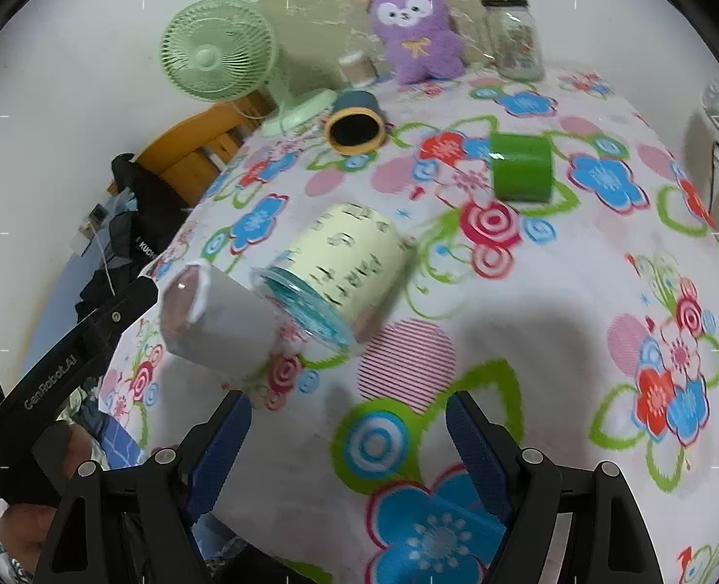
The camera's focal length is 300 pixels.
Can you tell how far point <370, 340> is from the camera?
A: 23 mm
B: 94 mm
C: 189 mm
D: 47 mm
C
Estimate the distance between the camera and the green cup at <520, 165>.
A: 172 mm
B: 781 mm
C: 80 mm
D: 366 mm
A
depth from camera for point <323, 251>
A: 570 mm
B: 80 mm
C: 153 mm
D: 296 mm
C
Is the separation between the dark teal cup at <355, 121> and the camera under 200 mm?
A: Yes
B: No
B
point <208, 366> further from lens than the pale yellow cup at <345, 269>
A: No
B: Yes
B
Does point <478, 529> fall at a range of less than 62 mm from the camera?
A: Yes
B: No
B
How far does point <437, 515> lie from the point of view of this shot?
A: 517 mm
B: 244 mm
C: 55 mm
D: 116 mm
D
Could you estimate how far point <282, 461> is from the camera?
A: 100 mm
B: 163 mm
B
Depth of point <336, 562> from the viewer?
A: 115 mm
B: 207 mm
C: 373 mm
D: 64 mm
A
